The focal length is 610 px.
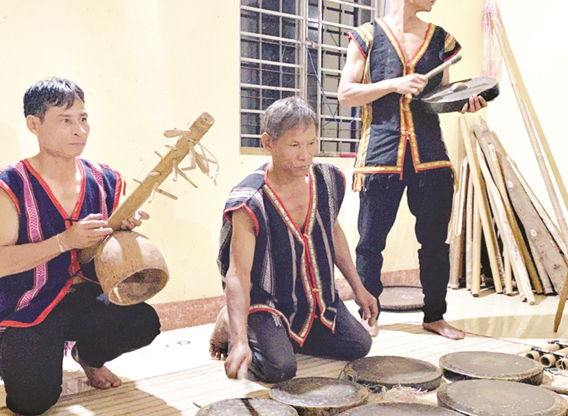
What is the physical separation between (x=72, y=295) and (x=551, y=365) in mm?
2035

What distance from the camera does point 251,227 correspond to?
251 centimetres

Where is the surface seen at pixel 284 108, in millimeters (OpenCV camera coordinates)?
(3, -394, 2444)

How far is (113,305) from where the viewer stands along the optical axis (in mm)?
2329

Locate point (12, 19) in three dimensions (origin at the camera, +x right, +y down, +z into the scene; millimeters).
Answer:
(-1263, -873, 2898)

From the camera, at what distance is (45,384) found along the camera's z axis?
214cm

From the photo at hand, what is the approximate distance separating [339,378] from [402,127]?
1.39 meters

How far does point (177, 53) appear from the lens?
3410mm

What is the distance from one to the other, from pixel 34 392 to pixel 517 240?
11.9ft

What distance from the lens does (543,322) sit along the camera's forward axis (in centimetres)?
359

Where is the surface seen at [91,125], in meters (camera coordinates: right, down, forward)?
(-0.97, -0.41, 3.14)

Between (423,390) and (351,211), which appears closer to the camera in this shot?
(423,390)

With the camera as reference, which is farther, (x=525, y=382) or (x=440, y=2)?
(x=440, y=2)

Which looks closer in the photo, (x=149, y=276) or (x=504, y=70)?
(x=149, y=276)

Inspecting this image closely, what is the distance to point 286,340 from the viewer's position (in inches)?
98.9

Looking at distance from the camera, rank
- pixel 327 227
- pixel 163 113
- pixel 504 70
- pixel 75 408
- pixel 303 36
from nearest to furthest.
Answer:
pixel 75 408, pixel 327 227, pixel 163 113, pixel 303 36, pixel 504 70

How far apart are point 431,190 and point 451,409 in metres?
1.36

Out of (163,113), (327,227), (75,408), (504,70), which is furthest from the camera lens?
(504,70)

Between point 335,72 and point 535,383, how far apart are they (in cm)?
273

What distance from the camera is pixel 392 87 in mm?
3003

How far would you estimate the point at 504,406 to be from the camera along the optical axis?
2.03 m

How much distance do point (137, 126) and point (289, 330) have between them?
1415mm

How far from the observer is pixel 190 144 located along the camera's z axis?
1.92 m
